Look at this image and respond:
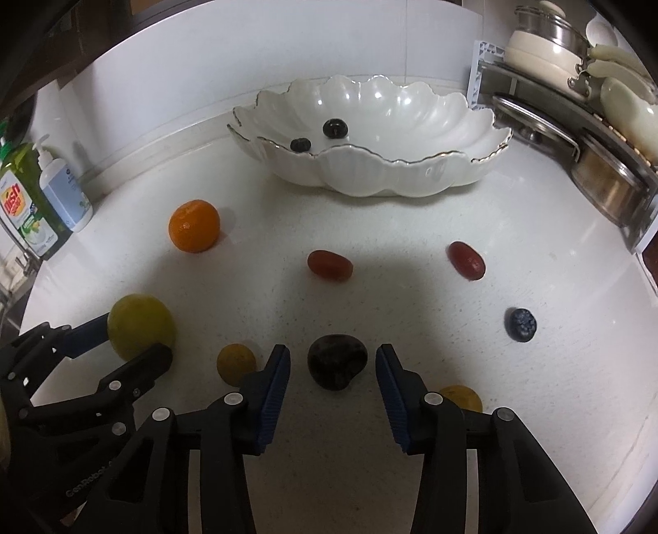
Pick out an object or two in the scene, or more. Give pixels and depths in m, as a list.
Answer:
- dark plum (336, 361): 0.115 m
- white bowl (411, 172): 0.144 m

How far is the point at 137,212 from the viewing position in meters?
0.243

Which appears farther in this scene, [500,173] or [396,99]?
[396,99]

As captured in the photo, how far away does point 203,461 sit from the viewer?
47mm

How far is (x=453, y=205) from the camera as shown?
204mm

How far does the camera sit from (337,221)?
0.197 meters

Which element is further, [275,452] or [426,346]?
[426,346]

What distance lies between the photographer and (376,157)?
0.132 m

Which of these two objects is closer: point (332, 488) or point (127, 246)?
point (332, 488)

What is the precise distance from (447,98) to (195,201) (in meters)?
0.324

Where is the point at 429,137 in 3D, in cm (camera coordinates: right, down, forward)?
(11.9, -17.8, 26.0)

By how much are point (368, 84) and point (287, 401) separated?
0.392 meters

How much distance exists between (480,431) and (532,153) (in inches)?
18.09

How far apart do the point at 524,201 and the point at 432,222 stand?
5.36 inches

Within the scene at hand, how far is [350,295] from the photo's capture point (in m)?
0.158

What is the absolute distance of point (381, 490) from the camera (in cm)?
9.3

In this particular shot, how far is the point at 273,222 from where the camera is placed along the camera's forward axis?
0.203 metres

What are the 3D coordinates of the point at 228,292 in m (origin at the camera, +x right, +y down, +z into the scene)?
(-0.072, 0.007, 0.165)
